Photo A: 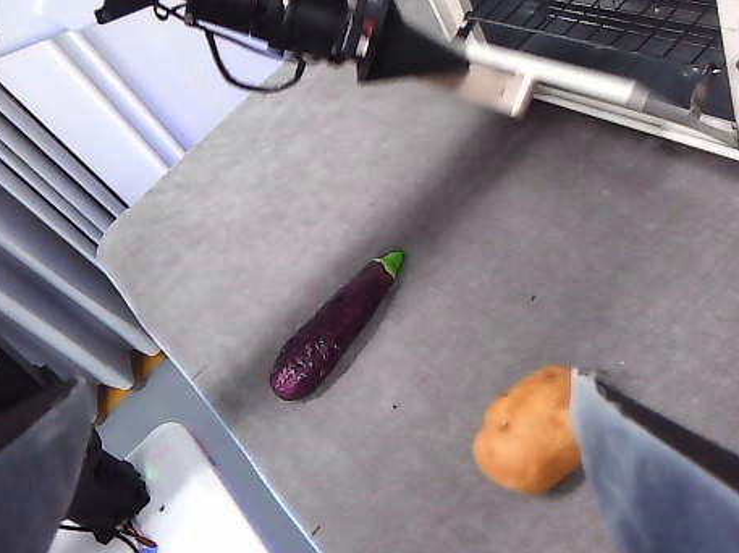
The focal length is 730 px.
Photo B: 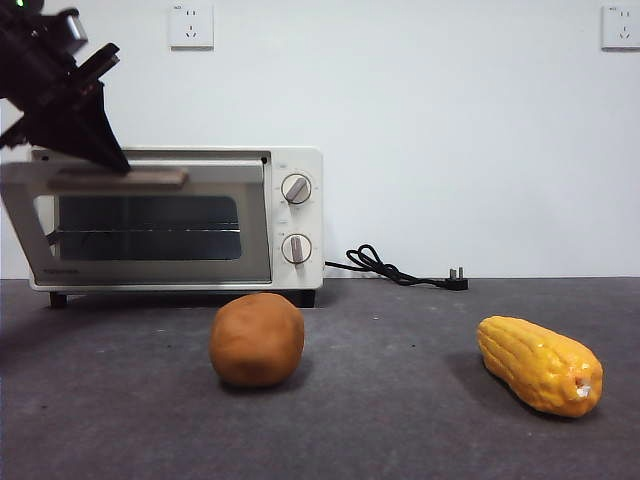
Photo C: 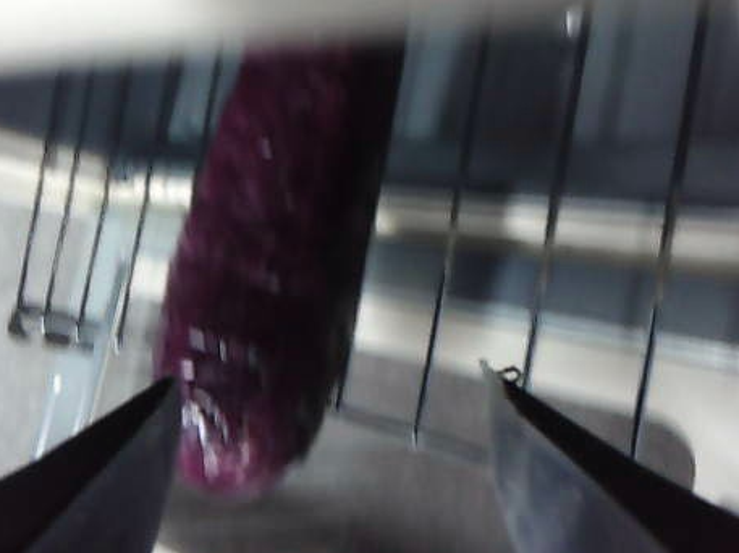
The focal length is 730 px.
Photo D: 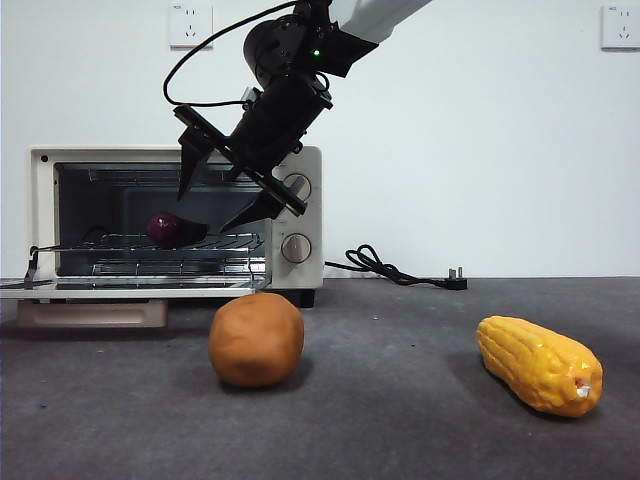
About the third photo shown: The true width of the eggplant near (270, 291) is 4.3 cm.
